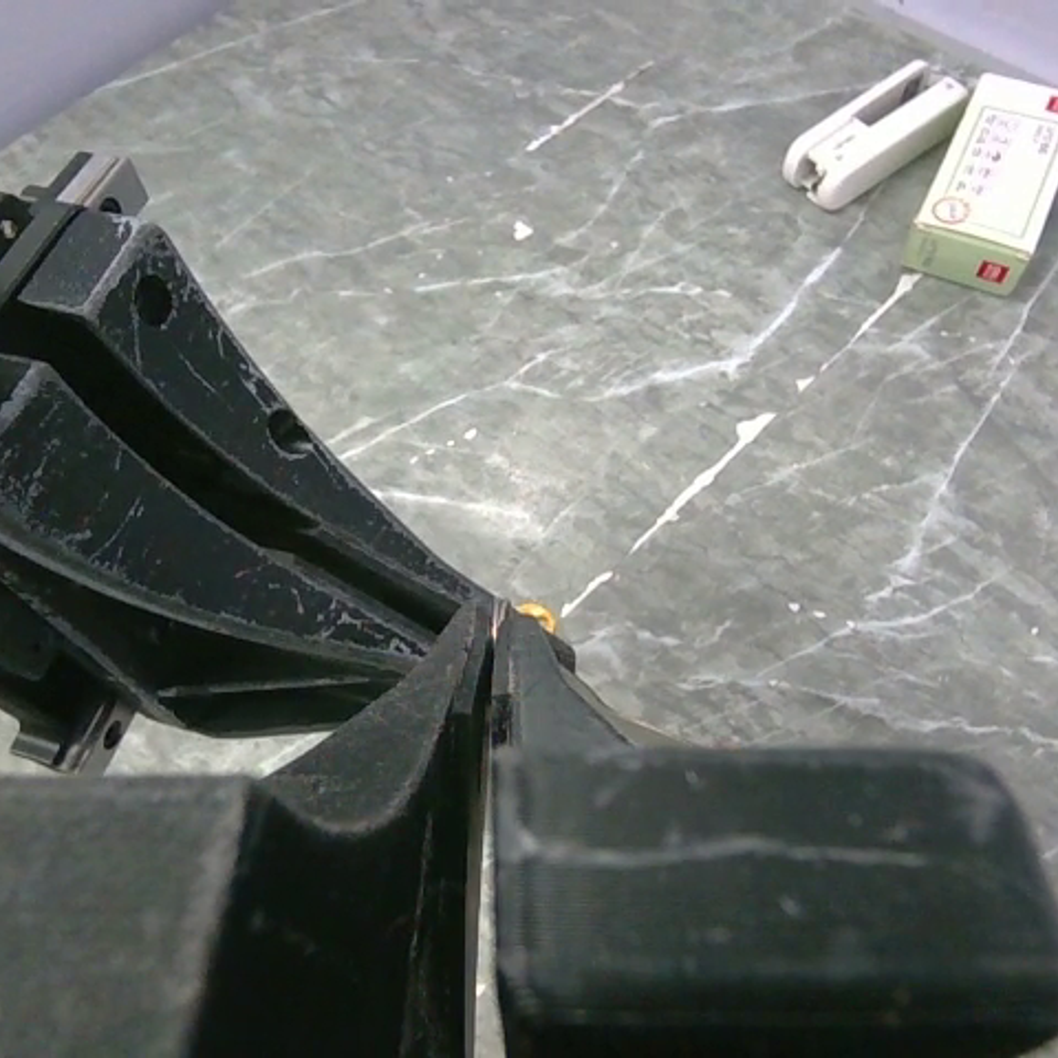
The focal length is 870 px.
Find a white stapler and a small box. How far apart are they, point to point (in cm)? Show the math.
White stapler: at (904, 115), depth ≈ 45.7 cm
Small box: at (979, 225), depth ≈ 41.2 cm
Gap across the image ≈ 7.6 cm
Depth gap = 45.7 - 41.2 = 4.5 cm
Distance = √(gap across the image² + depth gap²) = √(7.6² + 4.5²) = 8.8 cm
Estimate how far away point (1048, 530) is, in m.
0.377
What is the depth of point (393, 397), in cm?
44.5
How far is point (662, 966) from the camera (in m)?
0.029
